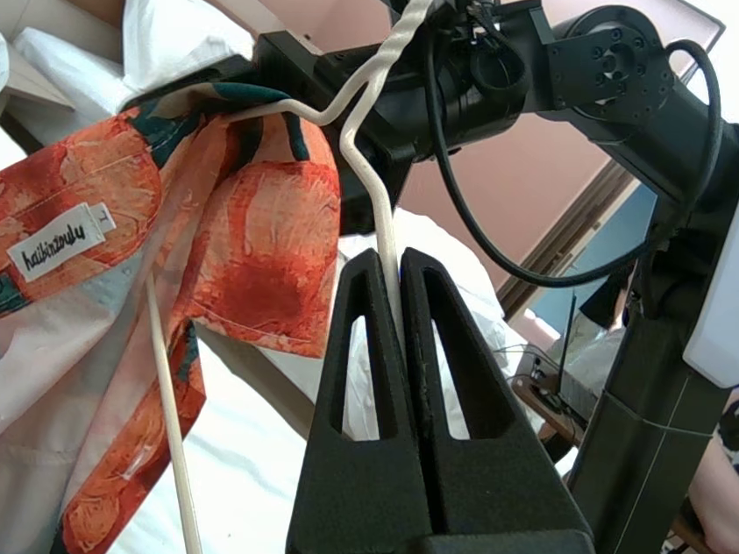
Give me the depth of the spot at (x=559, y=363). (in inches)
56.8 in.

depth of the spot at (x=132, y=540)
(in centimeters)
50.3 cm.

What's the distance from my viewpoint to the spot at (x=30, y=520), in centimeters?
22.7 cm.

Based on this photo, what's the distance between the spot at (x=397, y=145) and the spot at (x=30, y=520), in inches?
9.1 in.

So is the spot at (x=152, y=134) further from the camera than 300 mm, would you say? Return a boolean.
False

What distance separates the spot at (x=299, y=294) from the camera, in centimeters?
20.1 cm.

